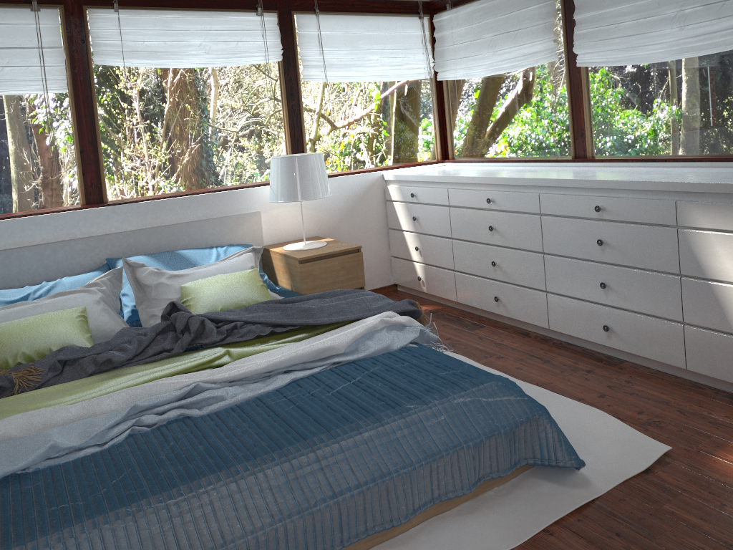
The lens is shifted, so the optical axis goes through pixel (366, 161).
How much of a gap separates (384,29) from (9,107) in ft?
8.55

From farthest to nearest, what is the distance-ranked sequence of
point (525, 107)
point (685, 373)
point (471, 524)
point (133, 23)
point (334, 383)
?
point (525, 107) → point (133, 23) → point (685, 373) → point (334, 383) → point (471, 524)

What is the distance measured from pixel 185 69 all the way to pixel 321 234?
144 centimetres

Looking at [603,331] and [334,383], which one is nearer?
[334,383]

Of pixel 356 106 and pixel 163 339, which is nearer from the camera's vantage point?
pixel 163 339

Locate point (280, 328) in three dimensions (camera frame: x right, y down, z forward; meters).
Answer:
(-0.37, 0.71, 2.67)

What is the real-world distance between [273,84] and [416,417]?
9.31 feet

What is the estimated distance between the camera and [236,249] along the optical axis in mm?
3876

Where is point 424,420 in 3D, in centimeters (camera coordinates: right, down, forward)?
(19, 83, 201)

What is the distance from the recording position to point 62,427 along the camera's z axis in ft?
6.43

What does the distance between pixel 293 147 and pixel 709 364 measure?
2.83m

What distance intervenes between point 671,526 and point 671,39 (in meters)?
2.35

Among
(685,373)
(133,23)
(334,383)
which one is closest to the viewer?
(334,383)

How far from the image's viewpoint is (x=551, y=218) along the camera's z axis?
329cm

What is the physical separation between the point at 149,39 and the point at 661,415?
11.1 feet

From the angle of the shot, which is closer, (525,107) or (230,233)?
(230,233)

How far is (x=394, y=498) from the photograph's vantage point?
181 cm

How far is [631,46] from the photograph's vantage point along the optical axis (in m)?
3.47

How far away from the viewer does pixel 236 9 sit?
166 inches

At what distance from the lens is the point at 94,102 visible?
3746mm

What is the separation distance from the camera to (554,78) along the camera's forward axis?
407 centimetres

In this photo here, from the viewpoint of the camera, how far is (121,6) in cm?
383

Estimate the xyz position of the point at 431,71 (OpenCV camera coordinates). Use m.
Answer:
(0.53, -0.72, 5.02)
